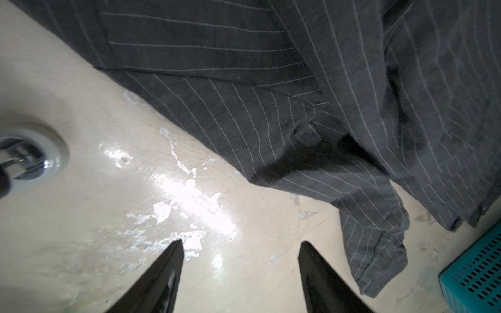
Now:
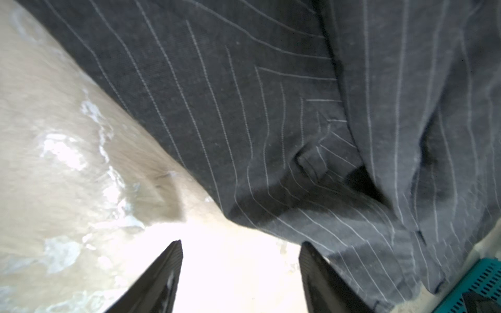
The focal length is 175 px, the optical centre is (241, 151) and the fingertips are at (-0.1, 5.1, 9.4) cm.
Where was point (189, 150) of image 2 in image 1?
[220, 145]
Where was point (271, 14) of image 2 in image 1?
[257, 48]
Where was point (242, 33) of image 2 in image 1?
[240, 70]
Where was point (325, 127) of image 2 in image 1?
[311, 110]
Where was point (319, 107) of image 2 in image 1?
[303, 98]
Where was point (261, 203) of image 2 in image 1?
[272, 170]
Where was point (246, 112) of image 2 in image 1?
[251, 115]
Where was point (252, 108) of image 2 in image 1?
[254, 112]
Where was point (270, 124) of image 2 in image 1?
[268, 119]
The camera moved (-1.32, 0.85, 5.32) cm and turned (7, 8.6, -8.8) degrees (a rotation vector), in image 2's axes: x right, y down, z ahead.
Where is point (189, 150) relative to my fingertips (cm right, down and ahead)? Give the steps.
In image 1: (220, 145)
Lens distortion: small
Without the rotation = (220, 145) rotated by (-7, -8.6, 8.8) degrees = (192, 161)
Shift in y = 161 - 150 = 11 px
Pixels from centre = 161 - 151 = 10 px
Depth = (focal length * move down - pixels from centre * move ahead) / shift = (175 * 0.85 - 10 * 5.32) / 11 = (148.75 - 53.2) / 11 = 95.55 / 11 = 8.7 cm
Right of the camera = (x - centre x) * depth / focal length = (189 - 241) * 8.7 / 175 = -2.6 cm
Down from the camera = (y - centre y) * depth / focal length = (150 - 151) * 8.7 / 175 = 0.0 cm
Offset = (right, down, depth) - fingertips = (-2.6, 0.0, 8.7) - (-0.1, 5.1, 9.4) = (-2.5, -5.1, -0.7) cm
Between the fingers? no
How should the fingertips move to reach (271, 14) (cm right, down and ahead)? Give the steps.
In image 1: (257, 48)
Lens distortion: small
Without the rotation = (257, 48) rotated by (-7, -8.6, 8.8) degrees = (244, 77)
Shift in y = 77 - 14 = 63 px
Pixels from centre = 77 - 151 = -74 px
Depth = (focal length * move down - pixels from centre * move ahead) / shift = (175 * 0.85 - (-74) * 5.32) / 63 = (148.75 - (-393.68)) / 63 = 542.43 / 63 = 8.6 cm
Right of the camera ~ 1.5 cm
Down from the camera ~ -6.3 cm
Offset = (right, down, depth) - fingertips = (1.5, -6.3, 8.6) - (-0.1, 5.1, 9.4) = (1.6, -11.4, -0.8) cm
Between the fingers? no
